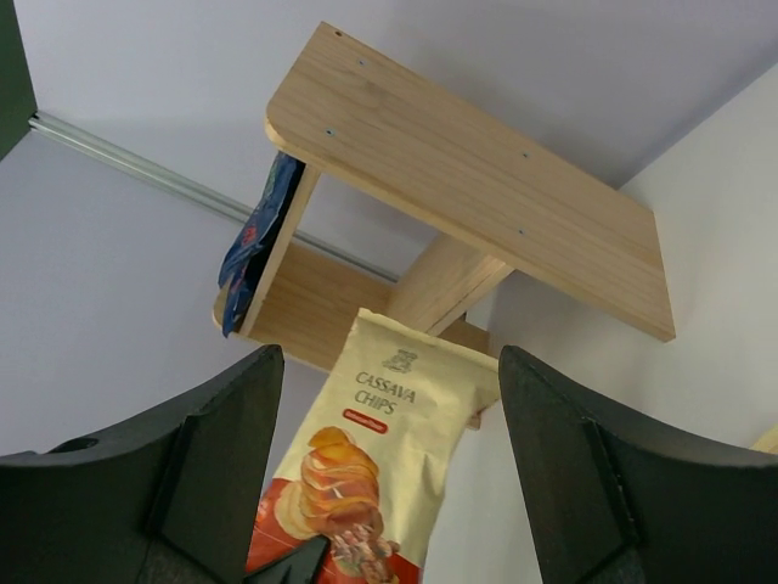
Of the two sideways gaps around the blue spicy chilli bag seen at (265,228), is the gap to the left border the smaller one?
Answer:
yes
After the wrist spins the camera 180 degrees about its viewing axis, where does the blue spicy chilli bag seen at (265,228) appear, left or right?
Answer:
right
